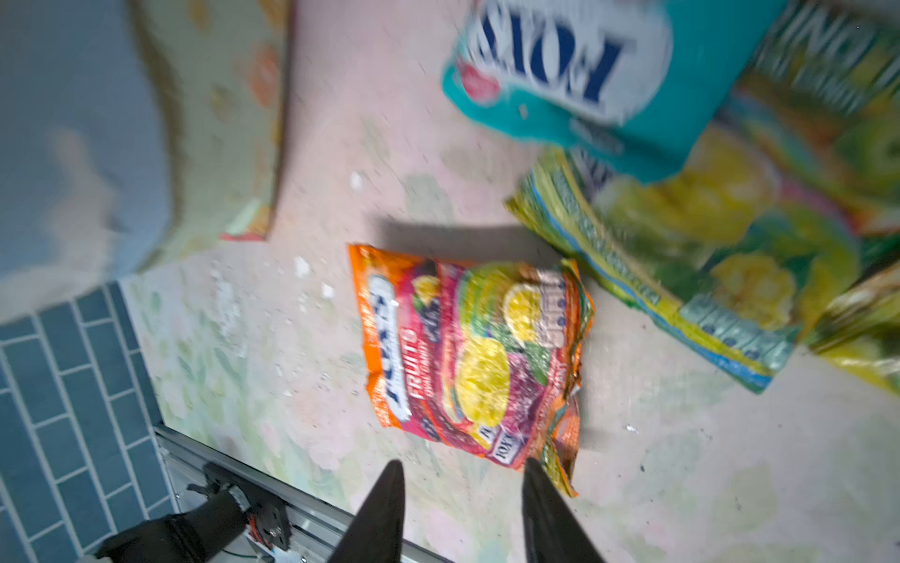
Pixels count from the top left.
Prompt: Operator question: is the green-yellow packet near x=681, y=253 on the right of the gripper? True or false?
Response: True.

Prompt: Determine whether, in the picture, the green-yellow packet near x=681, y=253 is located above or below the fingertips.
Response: Above.

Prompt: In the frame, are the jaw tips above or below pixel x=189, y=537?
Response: Above.

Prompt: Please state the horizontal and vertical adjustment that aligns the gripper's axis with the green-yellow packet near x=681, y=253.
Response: 0.084 meters to the right; 0.047 meters up.

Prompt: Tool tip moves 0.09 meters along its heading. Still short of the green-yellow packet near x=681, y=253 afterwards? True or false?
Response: False.

